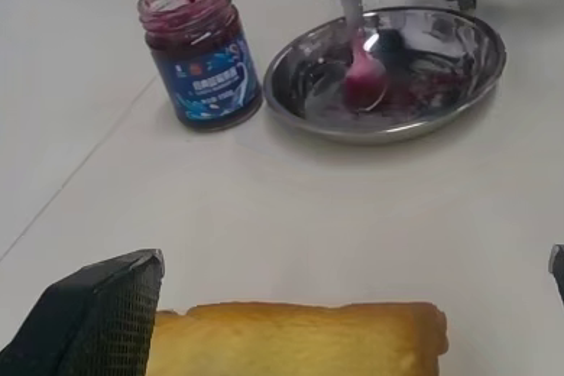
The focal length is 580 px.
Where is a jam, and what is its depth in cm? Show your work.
Pixel: (188, 15)
Endpoints: (156, 66), (245, 39)
Size in the image = √((245 − 156)² + (66 − 39)²) = 93 px
True size ≈ 5.3 cm
Distance = focal length × true size ÷ size in the image = 580 × 5.3 ÷ 93 = 33.1 cm
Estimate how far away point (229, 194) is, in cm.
31.2
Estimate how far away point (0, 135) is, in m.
0.412
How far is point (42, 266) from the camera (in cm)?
30.0
